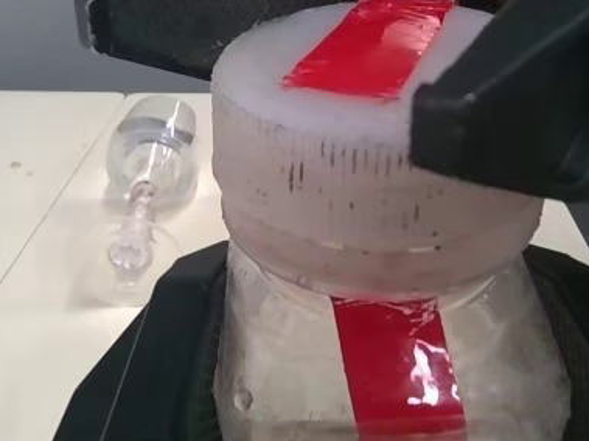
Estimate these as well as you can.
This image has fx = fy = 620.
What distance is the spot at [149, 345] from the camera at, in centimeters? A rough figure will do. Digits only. 7
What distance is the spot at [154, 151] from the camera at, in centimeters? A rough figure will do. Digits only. 46
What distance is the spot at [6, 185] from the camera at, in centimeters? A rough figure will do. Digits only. 49
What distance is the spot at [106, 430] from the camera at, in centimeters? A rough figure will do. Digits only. 6
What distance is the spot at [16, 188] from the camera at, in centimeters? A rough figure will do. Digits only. 49
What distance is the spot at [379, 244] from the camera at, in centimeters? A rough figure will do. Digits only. 6
